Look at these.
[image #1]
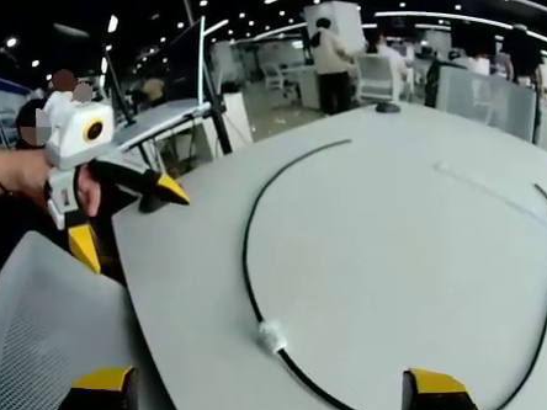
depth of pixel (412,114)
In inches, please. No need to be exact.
33 inches

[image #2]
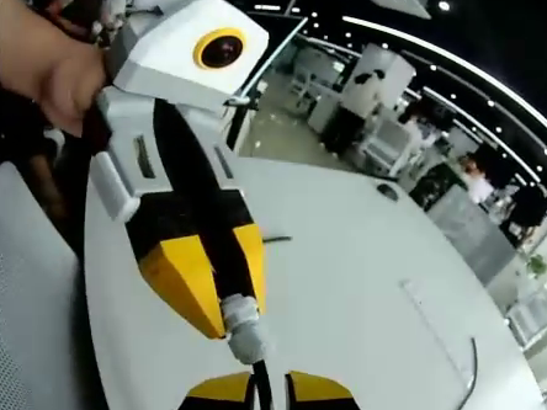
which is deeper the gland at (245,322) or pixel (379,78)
pixel (379,78)

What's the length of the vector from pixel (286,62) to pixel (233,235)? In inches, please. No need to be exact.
225 inches

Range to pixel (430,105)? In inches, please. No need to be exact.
113 inches

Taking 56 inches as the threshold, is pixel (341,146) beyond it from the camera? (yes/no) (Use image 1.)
no

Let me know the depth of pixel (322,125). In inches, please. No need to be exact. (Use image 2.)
152 inches

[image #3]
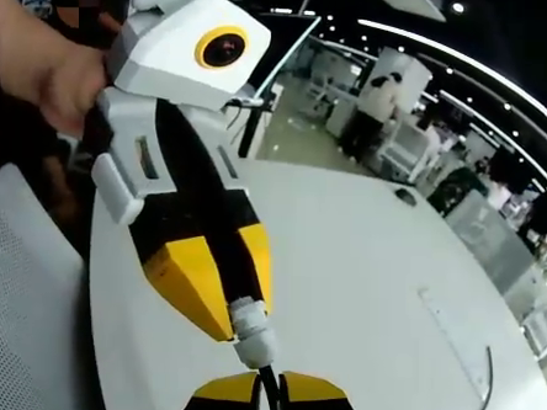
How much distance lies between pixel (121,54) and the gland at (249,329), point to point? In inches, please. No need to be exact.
5 inches

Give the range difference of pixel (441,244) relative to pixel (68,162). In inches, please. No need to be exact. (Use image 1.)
3 inches

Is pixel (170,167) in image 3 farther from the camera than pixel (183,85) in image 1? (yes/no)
no

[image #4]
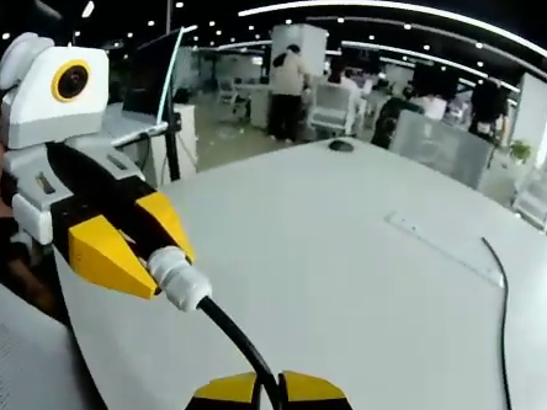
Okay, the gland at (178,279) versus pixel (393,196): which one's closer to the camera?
the gland at (178,279)

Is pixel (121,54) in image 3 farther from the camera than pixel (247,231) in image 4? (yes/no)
no

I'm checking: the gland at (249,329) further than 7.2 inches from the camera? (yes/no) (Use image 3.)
no

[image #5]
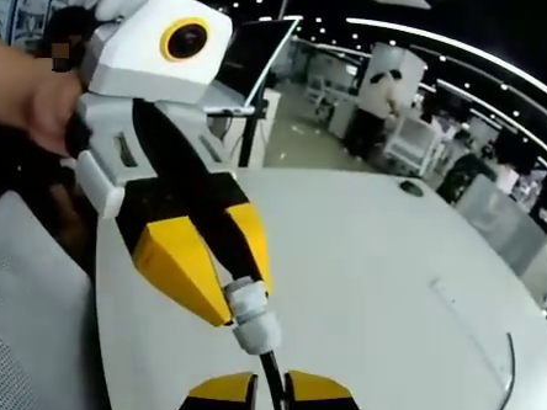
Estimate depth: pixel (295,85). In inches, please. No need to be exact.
198 inches

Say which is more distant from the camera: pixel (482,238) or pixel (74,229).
pixel (482,238)

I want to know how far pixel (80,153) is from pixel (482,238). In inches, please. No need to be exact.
46 inches

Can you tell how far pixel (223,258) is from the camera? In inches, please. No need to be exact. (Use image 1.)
13 inches

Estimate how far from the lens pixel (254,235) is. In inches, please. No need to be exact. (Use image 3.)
5 inches

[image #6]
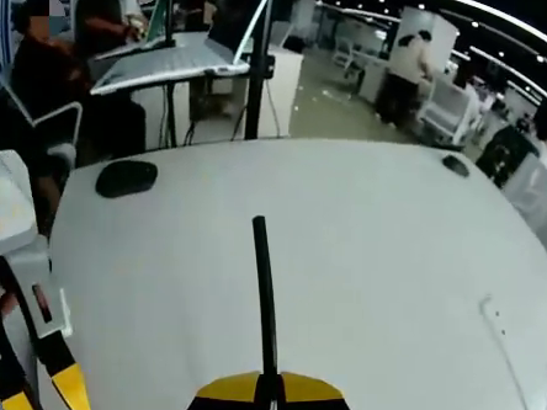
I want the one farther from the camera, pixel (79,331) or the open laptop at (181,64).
the open laptop at (181,64)

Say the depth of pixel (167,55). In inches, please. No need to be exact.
18 inches

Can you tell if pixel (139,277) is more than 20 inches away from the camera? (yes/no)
no

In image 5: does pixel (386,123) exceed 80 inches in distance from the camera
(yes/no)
yes

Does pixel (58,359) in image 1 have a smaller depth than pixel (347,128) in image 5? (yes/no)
yes

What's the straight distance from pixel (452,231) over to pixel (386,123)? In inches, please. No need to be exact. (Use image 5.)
109 inches

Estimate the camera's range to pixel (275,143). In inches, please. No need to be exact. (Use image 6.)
20 inches

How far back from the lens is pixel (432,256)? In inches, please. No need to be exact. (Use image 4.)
17 inches

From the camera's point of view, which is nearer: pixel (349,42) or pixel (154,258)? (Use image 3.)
pixel (154,258)

